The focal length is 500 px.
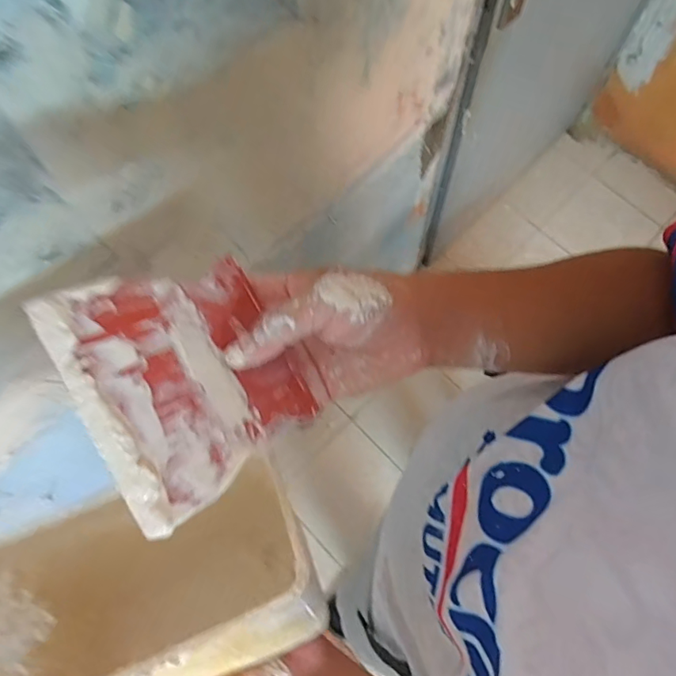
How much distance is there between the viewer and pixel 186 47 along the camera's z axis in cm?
43.2

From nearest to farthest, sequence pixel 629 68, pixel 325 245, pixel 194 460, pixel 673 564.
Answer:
pixel 673 564
pixel 194 460
pixel 325 245
pixel 629 68

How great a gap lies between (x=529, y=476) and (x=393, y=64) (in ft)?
2.010

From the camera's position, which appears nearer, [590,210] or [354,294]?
[354,294]

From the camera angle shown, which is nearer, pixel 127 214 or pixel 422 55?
pixel 127 214

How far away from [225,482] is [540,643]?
165mm

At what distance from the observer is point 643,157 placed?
174.7 cm

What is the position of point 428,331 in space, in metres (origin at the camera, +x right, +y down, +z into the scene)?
(0.056, -0.004, 0.302)

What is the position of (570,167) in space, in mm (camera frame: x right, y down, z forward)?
(867, -637, 1786)

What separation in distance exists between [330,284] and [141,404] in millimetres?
112

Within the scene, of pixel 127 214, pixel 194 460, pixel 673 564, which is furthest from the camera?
pixel 127 214

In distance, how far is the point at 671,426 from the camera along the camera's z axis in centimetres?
21.4

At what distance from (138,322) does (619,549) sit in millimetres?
250

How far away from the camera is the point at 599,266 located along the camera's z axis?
361 mm

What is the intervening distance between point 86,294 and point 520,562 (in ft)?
0.864

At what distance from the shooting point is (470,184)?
5.293ft

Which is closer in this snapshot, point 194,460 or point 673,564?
point 673,564

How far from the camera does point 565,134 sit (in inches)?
70.28

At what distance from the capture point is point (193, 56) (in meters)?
0.445

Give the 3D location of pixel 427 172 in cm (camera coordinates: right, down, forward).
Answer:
(19.6, -36.5, 107.2)

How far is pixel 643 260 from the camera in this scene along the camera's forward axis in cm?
35.3

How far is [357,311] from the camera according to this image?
0.264m

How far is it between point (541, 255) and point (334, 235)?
3.537 ft
